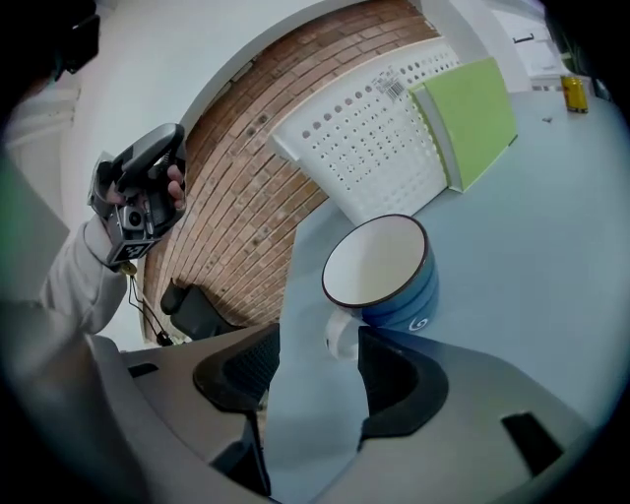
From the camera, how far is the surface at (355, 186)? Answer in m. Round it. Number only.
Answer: 0.19
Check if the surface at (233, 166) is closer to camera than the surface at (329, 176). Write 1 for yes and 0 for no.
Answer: 0
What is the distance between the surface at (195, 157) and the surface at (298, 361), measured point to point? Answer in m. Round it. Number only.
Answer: 0.91
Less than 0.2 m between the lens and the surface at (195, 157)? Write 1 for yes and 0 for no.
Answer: 0
